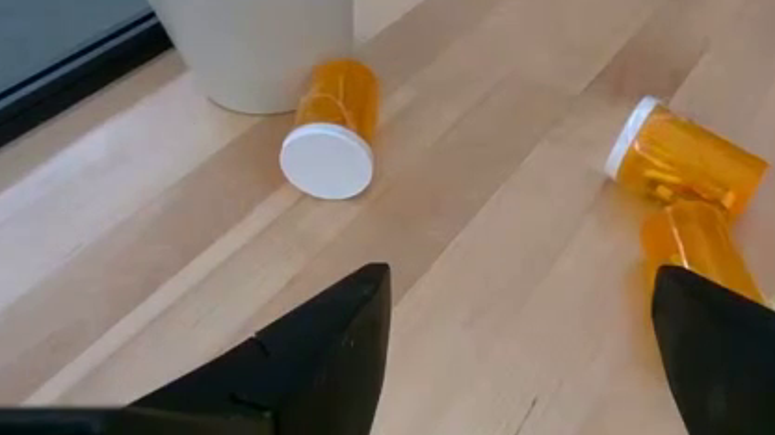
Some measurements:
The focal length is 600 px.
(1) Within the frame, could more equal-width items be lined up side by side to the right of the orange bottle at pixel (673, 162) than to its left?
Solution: no
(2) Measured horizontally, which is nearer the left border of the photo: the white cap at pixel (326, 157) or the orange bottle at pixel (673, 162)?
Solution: the white cap
